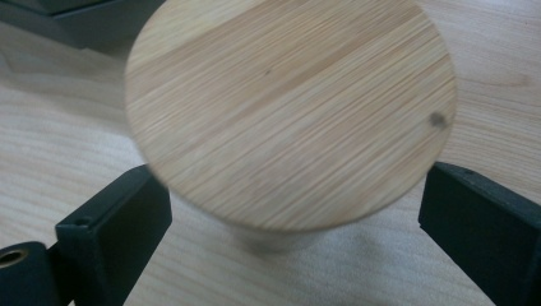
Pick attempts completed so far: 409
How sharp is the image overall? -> The image is somewhat soft and slightly blurry.
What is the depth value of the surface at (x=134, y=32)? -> 15.9 cm
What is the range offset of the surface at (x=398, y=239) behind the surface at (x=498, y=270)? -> 6.0 cm
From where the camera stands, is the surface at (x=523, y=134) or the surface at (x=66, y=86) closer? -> the surface at (x=523, y=134)
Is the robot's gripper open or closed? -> Open
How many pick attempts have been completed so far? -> So far, 409 pick attempts have been completed.
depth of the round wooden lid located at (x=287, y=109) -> 5.6 cm
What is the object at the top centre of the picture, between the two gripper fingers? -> A round wooden disc or lid
